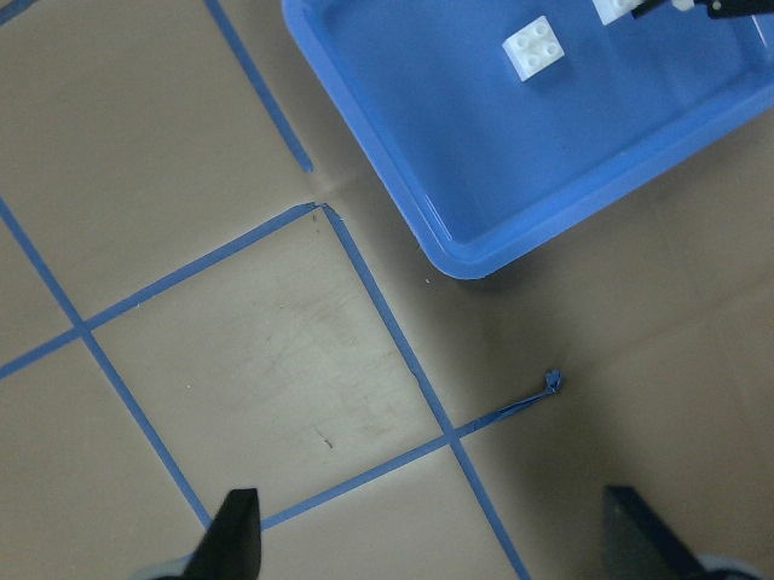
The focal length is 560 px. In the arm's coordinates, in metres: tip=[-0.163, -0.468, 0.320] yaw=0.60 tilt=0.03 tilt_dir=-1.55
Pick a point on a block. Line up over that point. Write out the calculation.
Block: at (533, 48)
Where the gripper would land: (413, 306)
Gap right in the image ≈ 0.092 m
Gap up in the image ≈ 0.200 m
Image right, in the arm's axes = (cos(yaw), sin(yaw)) = (cos(0.60), sin(0.60)) = (0.825, 0.565)
Image up, in the arm's axes = (-sin(yaw), cos(yaw)) = (-0.565, 0.825)
Move = gap right × image right + gap up × image up = 0.092 × (0.825, 0.565) + 0.200 × (-0.565, 0.825) = (-0.037, 0.217) m
Goal = tip + move = (-0.163, -0.468) + (-0.037, 0.217) = (-0.200, -0.251) m
Length of the move = √((-0.037)² + 0.217²) = 0.220 m
Lined up before moving (within 0.02 m)? 0.220 ≥ 0.02, so no
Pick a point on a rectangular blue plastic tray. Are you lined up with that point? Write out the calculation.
Rectangular blue plastic tray: at (492, 162)
Where the gripper would land: (413, 306)
Gap right in the image ≈ 0.065 m
Gap up in the image ≈ 0.119 m
Image right, in the arm's axes = (cos(yaw), sin(yaw)) = (cos(0.60), sin(0.60)) = (0.825, 0.565)
Image up, in the arm's axes = (-sin(yaw), cos(yaw)) = (-0.565, 0.825)
Move = gap right × image right + gap up × image up = 0.065 × (0.825, 0.565) + 0.119 × (-0.565, 0.825) = (-0.014, 0.135) m
Goal = tip + move = (-0.163, -0.468) + (-0.014, 0.135) = (-0.177, -0.333) m
Length of the move = √((-0.014)² + 0.135²) = 0.136 m
Lined up (within 0.02 m)? 0.136 ≥ 0.02, so no
